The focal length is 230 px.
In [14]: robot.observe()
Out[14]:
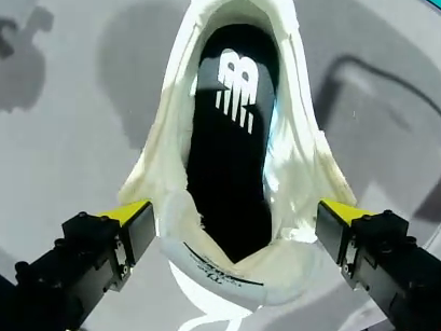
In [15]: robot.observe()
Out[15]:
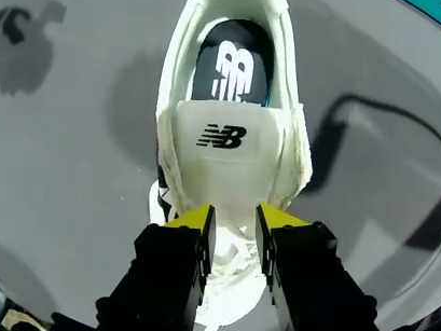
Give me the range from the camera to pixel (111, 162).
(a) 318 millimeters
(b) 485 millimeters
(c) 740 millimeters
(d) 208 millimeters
d
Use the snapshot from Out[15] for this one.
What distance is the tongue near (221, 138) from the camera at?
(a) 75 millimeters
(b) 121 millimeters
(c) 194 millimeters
b
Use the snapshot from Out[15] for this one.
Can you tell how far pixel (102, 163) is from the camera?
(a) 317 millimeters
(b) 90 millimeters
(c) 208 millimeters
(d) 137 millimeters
c
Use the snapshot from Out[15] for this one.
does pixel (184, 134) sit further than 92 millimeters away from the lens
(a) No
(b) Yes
b
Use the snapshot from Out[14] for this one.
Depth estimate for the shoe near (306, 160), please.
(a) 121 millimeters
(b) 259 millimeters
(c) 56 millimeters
a
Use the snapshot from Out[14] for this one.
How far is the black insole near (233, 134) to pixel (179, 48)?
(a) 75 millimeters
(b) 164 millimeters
a
